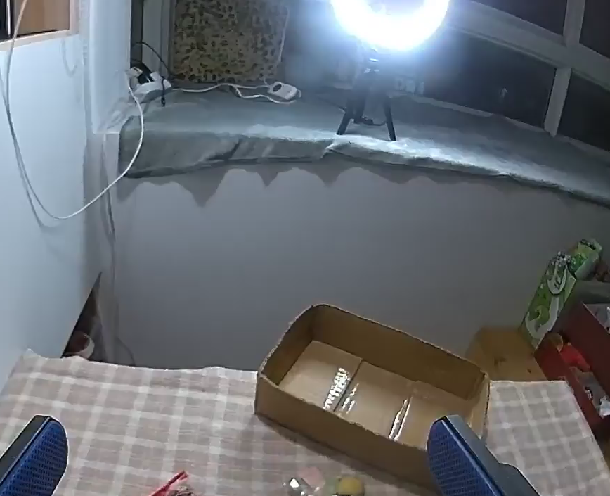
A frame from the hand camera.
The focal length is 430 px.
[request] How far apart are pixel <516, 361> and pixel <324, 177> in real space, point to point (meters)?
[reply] roughly 0.68 meters
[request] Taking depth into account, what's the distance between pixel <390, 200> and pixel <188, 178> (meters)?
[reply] roughly 0.41 meters
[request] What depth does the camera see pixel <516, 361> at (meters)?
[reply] roughly 1.00 meters
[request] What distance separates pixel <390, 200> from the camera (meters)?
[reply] roughly 0.89 meters
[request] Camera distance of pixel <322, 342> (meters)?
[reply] roughly 0.60 meters
